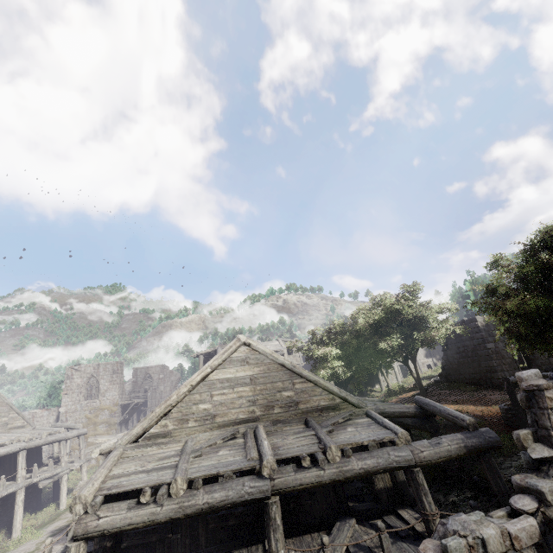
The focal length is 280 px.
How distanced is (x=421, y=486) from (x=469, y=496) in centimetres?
278

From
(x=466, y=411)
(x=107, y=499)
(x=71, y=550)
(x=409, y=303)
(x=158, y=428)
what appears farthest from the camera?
(x=409, y=303)

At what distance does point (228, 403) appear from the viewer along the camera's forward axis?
9898 millimetres

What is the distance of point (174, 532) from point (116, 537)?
159 centimetres

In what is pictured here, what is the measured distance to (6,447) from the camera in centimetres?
1706

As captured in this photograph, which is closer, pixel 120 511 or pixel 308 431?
pixel 120 511

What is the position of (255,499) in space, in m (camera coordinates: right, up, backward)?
(-0.53, -5.54, -6.86)

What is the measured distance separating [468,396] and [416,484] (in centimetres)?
1360

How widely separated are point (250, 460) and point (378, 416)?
4679mm

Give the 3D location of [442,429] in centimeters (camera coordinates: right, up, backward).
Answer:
(832, -767, -1384)

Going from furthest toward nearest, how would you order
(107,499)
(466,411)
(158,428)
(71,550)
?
(466,411) → (158,428) → (107,499) → (71,550)

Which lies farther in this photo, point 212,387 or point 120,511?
point 212,387

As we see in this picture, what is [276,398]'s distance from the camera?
1012 centimetres

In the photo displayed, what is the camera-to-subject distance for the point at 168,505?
669 centimetres

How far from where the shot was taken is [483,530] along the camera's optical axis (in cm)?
547

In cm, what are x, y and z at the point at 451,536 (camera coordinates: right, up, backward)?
(349, -518, -552)

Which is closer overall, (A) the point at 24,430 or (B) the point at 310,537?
(B) the point at 310,537

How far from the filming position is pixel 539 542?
5.66m

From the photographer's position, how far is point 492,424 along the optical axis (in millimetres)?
13320

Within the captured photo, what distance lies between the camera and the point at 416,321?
2155 cm

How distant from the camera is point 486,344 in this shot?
68.3 ft

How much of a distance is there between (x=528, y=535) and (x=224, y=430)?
780cm

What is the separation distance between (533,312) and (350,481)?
9589 mm
